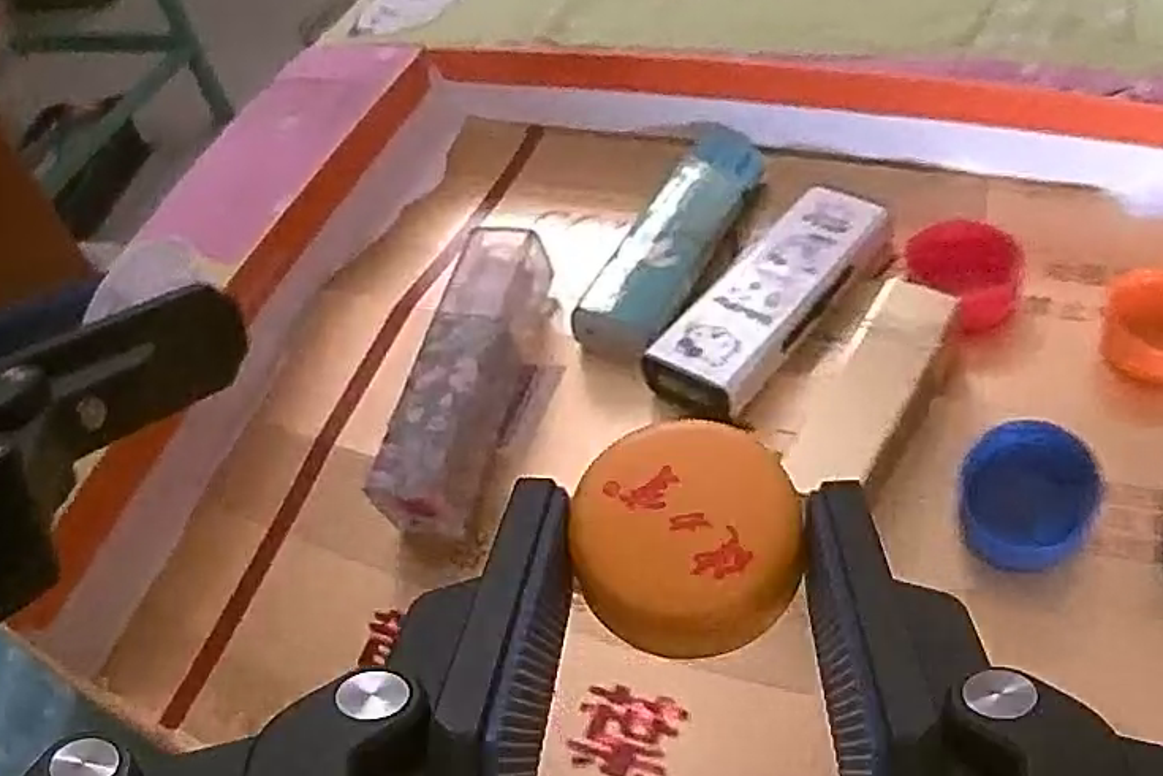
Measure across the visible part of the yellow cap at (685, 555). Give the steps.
Actual size ~ 3.0 cm
Endpoints: (685, 420), (685, 656)
Size in the image = 656 - 420 = 236 px
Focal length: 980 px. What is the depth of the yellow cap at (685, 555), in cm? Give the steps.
Depth = focal length * actual size / size in the image = 980 * 3.0 / 236 = 12.5 cm
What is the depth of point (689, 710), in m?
0.180
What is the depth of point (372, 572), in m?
0.213
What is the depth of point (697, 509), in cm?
11.7
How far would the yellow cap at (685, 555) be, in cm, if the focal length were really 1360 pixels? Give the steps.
Depth = focal length * actual size / size in the image = 1360 * 3.0 / 236 = 17.3 cm
